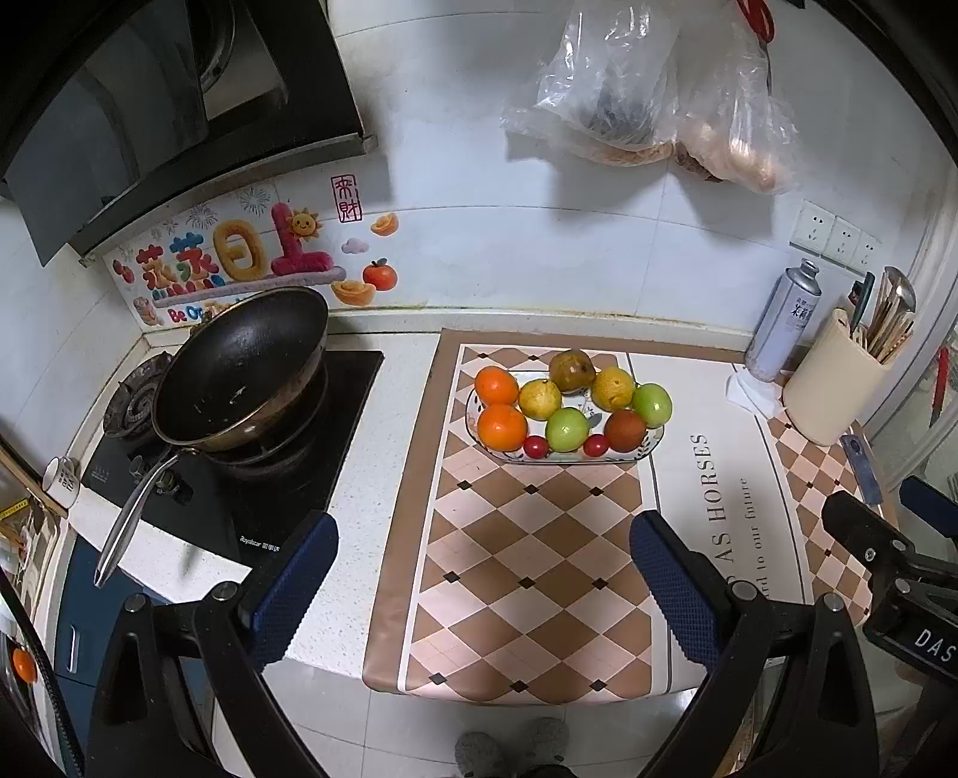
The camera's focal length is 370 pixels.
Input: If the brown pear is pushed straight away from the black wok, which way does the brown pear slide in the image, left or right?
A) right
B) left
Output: A
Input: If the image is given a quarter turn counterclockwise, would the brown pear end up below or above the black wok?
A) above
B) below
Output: A
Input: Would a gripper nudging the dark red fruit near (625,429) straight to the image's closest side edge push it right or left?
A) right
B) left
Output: A
